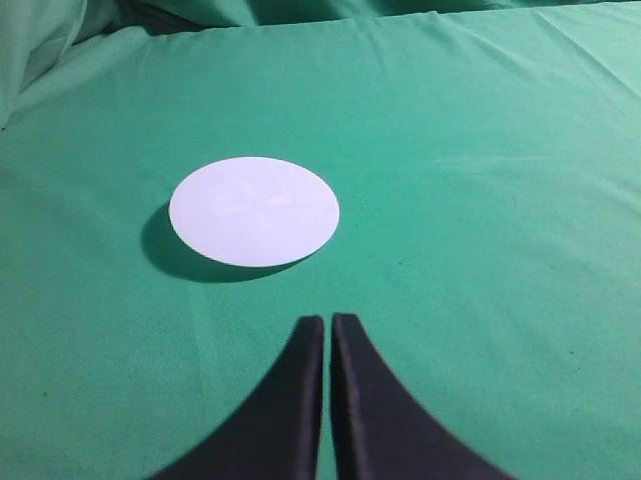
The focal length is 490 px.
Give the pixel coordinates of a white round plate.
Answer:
(253, 211)

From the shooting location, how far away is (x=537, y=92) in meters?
0.479

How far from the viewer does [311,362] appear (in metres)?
0.094

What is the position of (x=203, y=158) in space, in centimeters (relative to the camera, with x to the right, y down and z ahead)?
(-9.7, -5.4, 41.0)

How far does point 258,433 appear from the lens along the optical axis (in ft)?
0.234

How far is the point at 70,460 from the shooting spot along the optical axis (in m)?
0.220

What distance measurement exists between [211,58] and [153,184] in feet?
0.835

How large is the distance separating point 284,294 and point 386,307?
0.196 feet

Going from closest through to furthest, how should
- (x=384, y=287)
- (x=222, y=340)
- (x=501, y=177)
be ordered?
(x=222, y=340) < (x=384, y=287) < (x=501, y=177)

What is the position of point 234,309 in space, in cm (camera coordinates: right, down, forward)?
(-4.9, 5.0, 28.3)

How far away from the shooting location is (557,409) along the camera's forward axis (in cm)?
23.2

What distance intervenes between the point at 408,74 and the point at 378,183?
8.02 inches

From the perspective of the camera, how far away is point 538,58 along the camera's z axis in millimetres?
543

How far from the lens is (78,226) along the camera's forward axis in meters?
0.344

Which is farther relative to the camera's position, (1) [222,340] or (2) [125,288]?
(2) [125,288]

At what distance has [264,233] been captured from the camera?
12.77 inches

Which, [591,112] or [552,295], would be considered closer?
[552,295]

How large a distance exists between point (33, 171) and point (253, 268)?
0.222 metres
